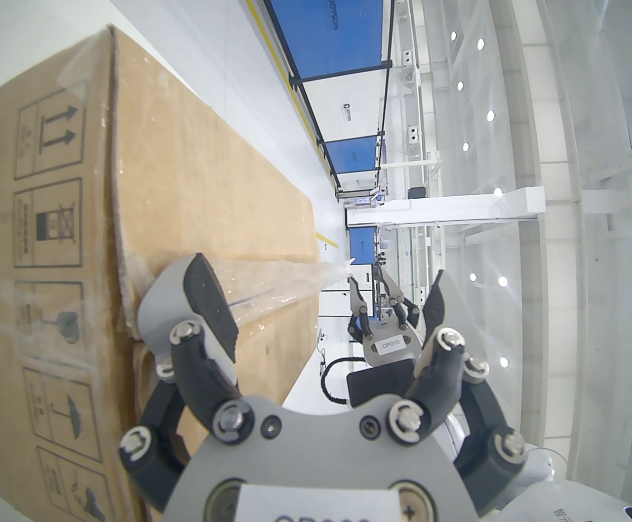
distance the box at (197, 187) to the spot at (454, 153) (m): 7.6
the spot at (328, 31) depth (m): 2.0
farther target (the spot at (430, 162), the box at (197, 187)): spot at (430, 162)
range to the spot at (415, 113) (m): 5.7
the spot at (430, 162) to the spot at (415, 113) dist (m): 1.3
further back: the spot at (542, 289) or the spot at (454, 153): spot at (454, 153)
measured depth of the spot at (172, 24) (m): 1.0
